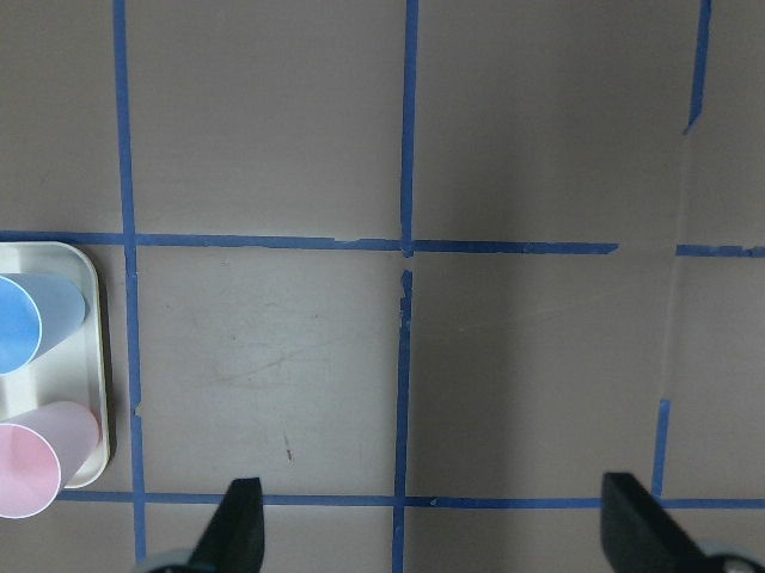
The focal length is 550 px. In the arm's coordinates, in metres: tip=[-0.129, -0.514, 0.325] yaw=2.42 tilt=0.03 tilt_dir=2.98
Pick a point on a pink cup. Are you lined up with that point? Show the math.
Pink cup: pixel (49, 441)
Going straight down, the gripper lands at: (394, 316)
Error right in the image ≈ -0.266 m
Error up in the image ≈ -0.079 m
Image right, in the arm's axes = (cos(yaw), sin(yaw)) = (cos(2.42), sin(2.42)) = (-0.751, 0.661)
Image up, in the arm's axes = (-sin(yaw), cos(yaw)) = (-0.661, -0.751)
Move = error right * image right + error up * image up = -0.266 * (-0.751, 0.661) + (-0.079) * (-0.661, -0.751) = (0.252, -0.116) m
Target = tip + move = (-0.129, -0.514) + (0.252, -0.116) = (0.123, -0.630) m
Distance to move = sqrt(0.252^2 + (-0.116)^2) = 0.277 m
Lined up (within 0.02 m)? 0.277 >= 0.02, so no
